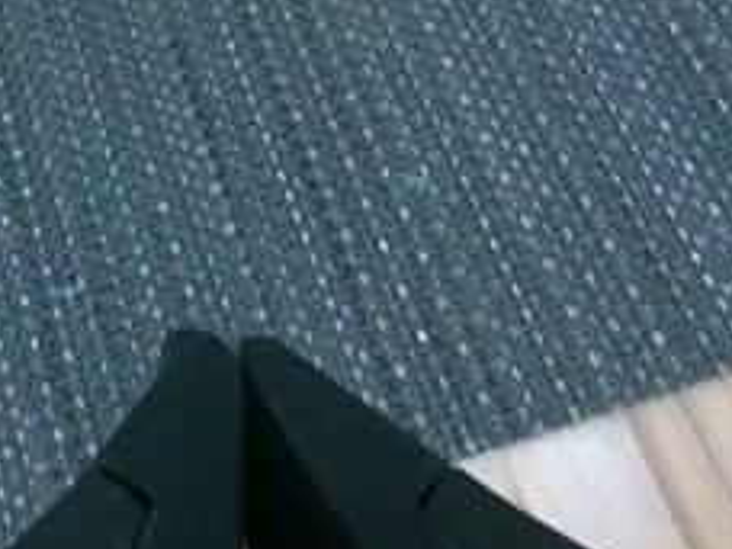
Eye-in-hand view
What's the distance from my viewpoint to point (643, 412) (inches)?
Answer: It's about 8.4 in away.
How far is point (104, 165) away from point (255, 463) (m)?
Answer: 0.155 m
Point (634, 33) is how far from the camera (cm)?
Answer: It's 24.2 cm away.
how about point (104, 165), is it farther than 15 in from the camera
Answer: Nope
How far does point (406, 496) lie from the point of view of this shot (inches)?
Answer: Approximately 2.9 in.
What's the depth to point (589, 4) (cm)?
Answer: 24.4 cm or so.
